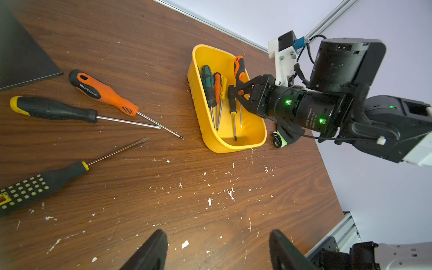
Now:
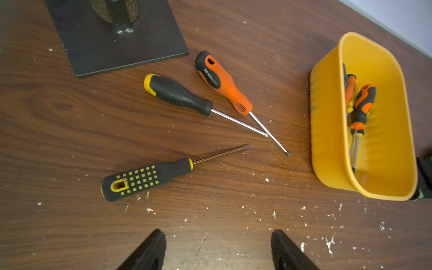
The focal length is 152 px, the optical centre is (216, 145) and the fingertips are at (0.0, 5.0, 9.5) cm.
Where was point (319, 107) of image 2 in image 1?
[195, 98]
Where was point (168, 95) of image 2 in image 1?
[43, 112]
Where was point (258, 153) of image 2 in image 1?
[155, 142]
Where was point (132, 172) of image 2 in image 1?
[13, 186]
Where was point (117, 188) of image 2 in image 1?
out of view
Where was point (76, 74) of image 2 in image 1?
out of view
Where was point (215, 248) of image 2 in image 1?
[130, 227]
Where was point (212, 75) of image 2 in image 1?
[89, 89]
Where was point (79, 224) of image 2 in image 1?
out of view
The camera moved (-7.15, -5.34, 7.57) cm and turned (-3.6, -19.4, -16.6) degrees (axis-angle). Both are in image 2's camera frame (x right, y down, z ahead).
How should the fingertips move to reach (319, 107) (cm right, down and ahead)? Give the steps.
Match in image 1: (195, 98)
Lens distortion: small
Corrected for the turn = (195, 98) rotated by (3.6, 19.4, 16.6) degrees = (263, 89)
Disparity in x = 263 - 319 = -56 px
Pixels from centre = 263 - 216 = 47 px
Depth = (focal length * move right - pixels from centre * move ahead) / disparity = (152 * (-7.15) - 47 * 7.57) / (-56) = (-1086.8 - 355.79) / (-56) = -1442.59 / (-56) = 25.8 cm
Right of the camera ~ 17.6 cm
Down from the camera ~ -6.2 cm
From the fingertips = (right, down, depth) - fingertips = (17.6, -6.2, 25.8) - (0.0, 5.0, 9.5) = (17.6, -11.2, 16.3) cm
Between the fingers? no
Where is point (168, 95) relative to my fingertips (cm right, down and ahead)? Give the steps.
Match in image 1: (43, 112)
Lens distortion: small
Corrected for the turn = (43, 112) rotated by (3.6, 19.4, 16.6) degrees = (141, 80)
Disparity in x = 141 - 168 = -27 px
Pixels from centre = 141 - 216 = -75 px
Depth = (focal length * move right - pixels from centre * move ahead) / disparity = (152 * (-7.15) - (-75) * 7.57) / (-27) = (-1086.8 - (-567.75)) / (-27) = -519.05 / (-27) = 19.2 cm
Right of the camera ~ -6.1 cm
Down from the camera ~ -5.9 cm
From the fingertips = (right, down, depth) - fingertips = (-6.1, -5.9, 19.2) - (0.0, 5.0, 9.5) = (-6.1, -10.9, 9.7) cm
Between the fingers? no
